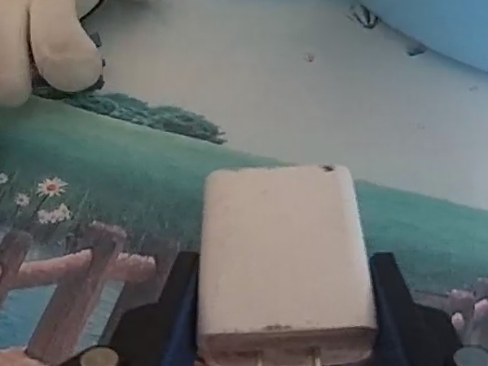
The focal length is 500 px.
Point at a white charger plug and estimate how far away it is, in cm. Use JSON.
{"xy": [284, 288], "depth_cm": 10.0}
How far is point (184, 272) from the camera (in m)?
0.105
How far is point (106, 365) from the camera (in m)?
0.073
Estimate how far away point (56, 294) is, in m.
0.127
